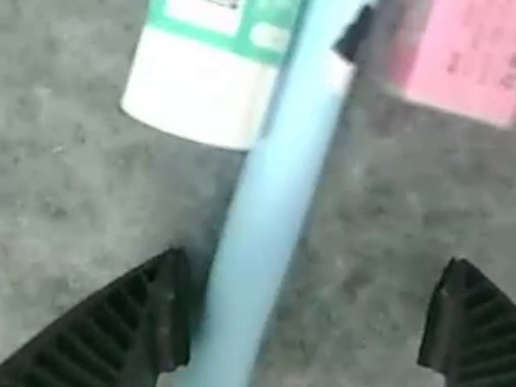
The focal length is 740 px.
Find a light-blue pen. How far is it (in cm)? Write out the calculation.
Position in the image: (278, 143)
Edges: (272, 107), (335, 129)
Apparent size = √((335 − 272)² + (129 − 107)²) = 67 px
True size ≈ 1.0 cm
Distance from the camera = focal length × true size / apparent size = 740 × 1.0 / 67 = 11.0 cm
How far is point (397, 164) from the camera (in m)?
0.12
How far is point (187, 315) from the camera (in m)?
0.12
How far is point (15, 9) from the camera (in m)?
0.11
